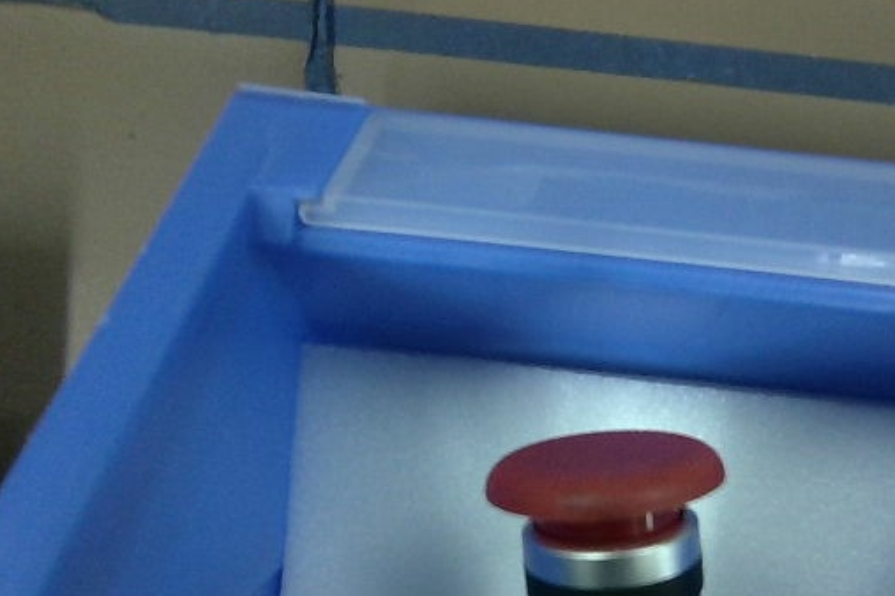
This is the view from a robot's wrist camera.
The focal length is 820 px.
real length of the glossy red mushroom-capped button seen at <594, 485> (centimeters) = 4
